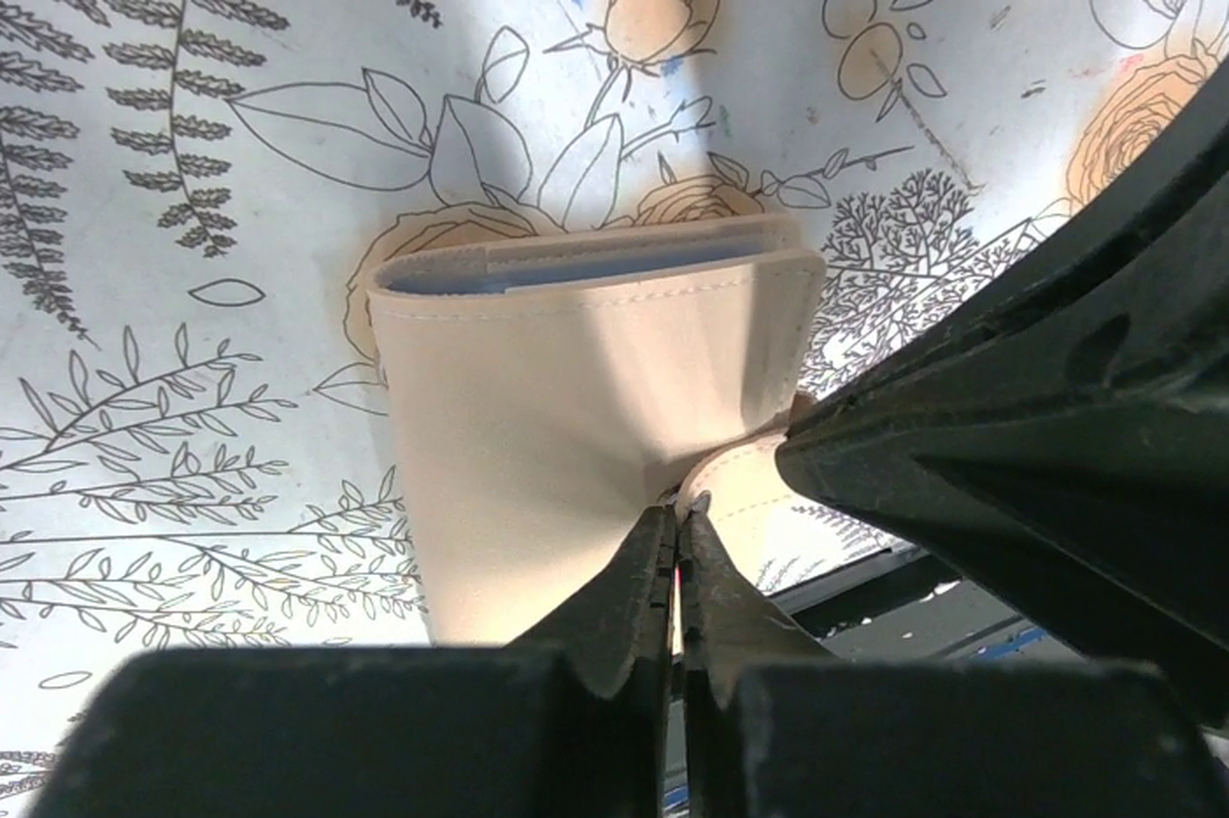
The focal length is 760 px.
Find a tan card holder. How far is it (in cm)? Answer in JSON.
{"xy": [591, 354], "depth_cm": 12.1}
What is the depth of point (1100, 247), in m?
0.085
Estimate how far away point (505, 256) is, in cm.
12.1
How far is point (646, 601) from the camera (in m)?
0.095
